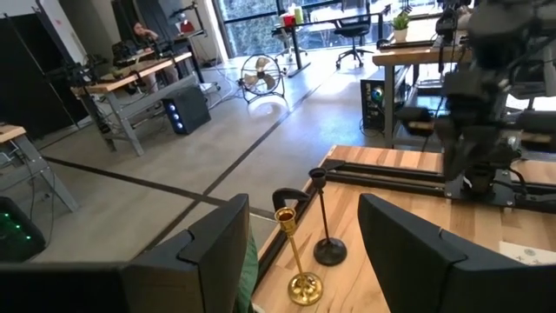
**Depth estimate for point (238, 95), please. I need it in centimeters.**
465.5

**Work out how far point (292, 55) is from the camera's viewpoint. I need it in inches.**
205.9

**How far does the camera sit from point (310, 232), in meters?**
0.666

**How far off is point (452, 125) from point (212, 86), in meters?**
4.810

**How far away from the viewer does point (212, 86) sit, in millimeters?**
4840

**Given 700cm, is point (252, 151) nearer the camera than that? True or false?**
true

